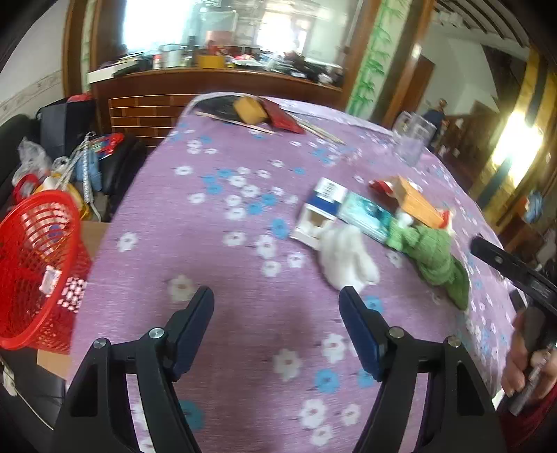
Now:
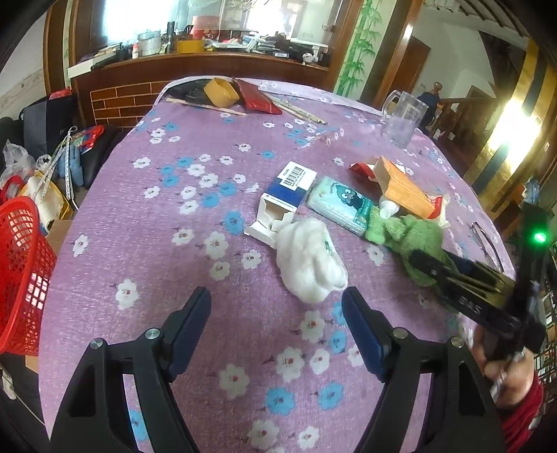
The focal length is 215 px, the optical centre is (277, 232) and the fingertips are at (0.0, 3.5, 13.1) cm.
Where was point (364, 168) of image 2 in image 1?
[382, 185]
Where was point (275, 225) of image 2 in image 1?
[316, 232]
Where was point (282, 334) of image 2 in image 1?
[326, 323]
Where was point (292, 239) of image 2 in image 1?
[336, 242]
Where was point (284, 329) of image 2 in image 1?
[328, 318]
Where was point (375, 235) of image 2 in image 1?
[395, 242]
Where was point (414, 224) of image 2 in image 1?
[426, 233]
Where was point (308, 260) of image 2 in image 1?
[350, 259]
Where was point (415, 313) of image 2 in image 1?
[430, 309]
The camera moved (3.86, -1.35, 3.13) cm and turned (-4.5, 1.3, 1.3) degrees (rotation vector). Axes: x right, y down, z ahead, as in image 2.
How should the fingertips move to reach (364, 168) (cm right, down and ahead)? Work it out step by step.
Match in image 1: (382, 185)
Lens distortion: too large to triangulate
Depth by eye ≈ 27.9 cm
Right of the camera ≈ 12.5 cm
Down from the camera ≈ -9.2 cm
Offset = (right, down, depth) − fingertips = (12.5, -9.2, 27.9) − (0.0, 3.5, 13.1) = (12.5, -12.7, 14.8) cm
Would the fingertips close on that exact spot? no
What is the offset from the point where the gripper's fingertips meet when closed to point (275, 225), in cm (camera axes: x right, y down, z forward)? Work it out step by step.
Match in image 1: (316, 232)
Lens distortion: small
With the camera's turn undone = (316, 232) rotated by (4.5, -1.3, -1.3) degrees = (311, 214)
Disparity in x = 311 − 275 = 36 px
Pixels from centre = 311 − 277 = 34 px
Depth = (focal length × move right − pixels from centre × move ahead) / disparity = (215 × 3.86 − 34 × 3.13) / 36 = (829.9 − 106.42) / 36 = 723.48 / 36 = 20.1 cm
Right of the camera = (x − centre x) × depth / focal length = (275 − 277) × 20.1 / 215 = -0.2 cm
Down from the camera = (y − centre y) × depth / focal length = (225 − 232) × 20.1 / 215 = -0.7 cm
Offset = (right, down, depth) − fingertips = (-0.2, -0.7, 20.1) − (0.0, 3.5, 13.1) = (-0.2, -4.2, 7.0) cm
Would the fingertips close on that exact spot? no
